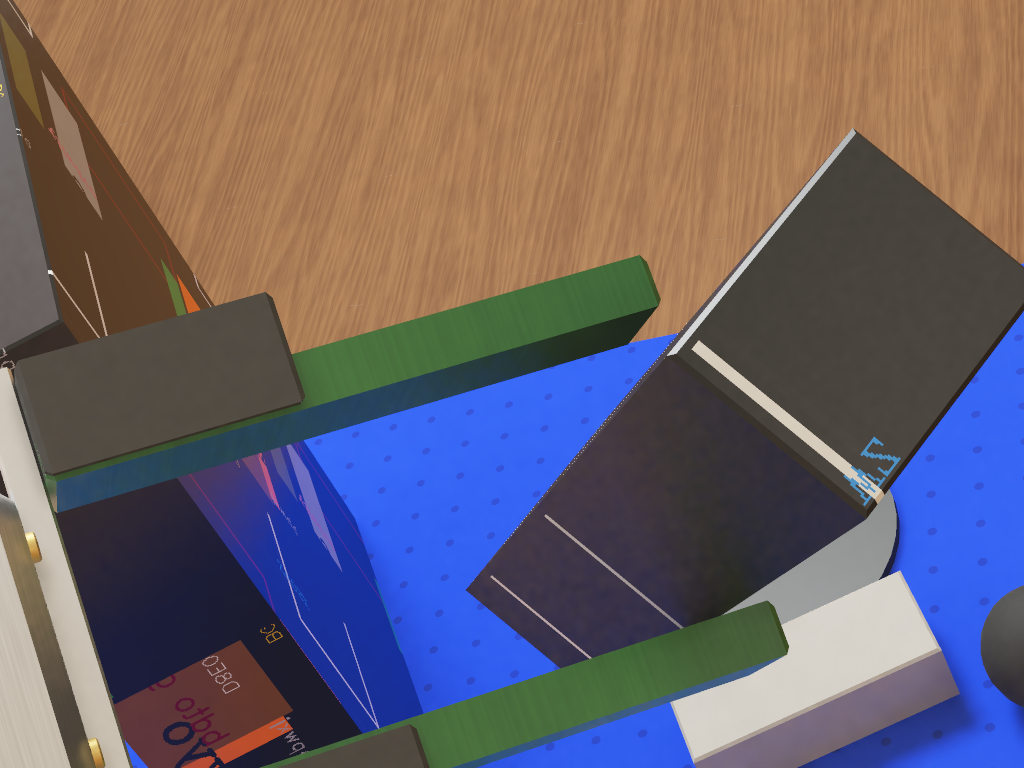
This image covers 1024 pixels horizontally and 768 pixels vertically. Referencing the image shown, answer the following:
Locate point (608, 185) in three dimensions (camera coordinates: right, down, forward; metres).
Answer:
(0.096, -0.198, 2.346)

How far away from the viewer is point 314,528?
0.795m

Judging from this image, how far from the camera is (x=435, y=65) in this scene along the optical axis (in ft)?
8.541

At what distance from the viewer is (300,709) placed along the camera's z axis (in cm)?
67.6

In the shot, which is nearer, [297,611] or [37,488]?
[37,488]

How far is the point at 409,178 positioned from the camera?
97.61 inches

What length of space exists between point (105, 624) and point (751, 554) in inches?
12.40

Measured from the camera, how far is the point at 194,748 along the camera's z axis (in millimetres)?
673

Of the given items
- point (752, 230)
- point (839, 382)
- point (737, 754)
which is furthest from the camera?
point (752, 230)

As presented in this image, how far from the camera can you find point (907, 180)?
333 millimetres

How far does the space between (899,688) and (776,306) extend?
43.5 cm

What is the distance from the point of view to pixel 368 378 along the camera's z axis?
391mm

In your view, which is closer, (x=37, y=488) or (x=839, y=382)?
(x=839, y=382)

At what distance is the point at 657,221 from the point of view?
7.481 ft

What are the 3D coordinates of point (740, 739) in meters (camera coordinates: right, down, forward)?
(0.071, 0.111, 0.737)

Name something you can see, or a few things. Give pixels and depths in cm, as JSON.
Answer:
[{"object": "block", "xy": [823, 684], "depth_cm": 73.9}]

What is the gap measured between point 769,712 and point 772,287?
43.2cm

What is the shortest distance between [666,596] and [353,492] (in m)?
0.524
